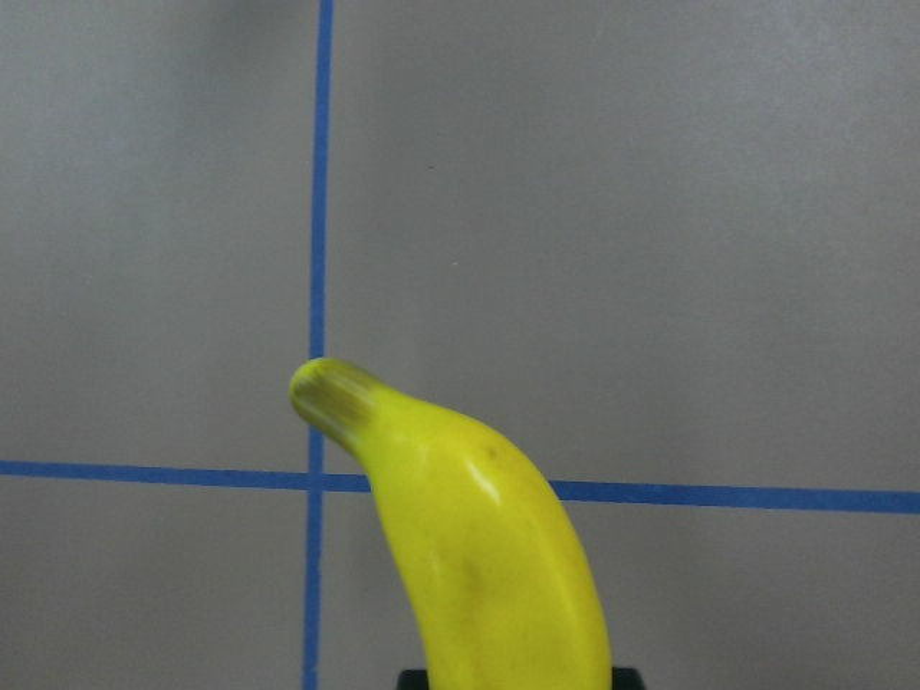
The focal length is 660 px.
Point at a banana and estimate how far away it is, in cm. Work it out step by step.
Position in the image: (486, 549)
Edges: (394, 556), (546, 482)
Size in the image = √((546 - 394)² + (556 - 482)²) = 169 px
True size ≈ 3.5 cm
Distance = focal length × true size / size in the image = 660 × 3.5 / 169 = 13.7 cm
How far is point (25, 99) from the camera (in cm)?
54.9
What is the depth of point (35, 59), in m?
0.55
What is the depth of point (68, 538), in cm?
47.3
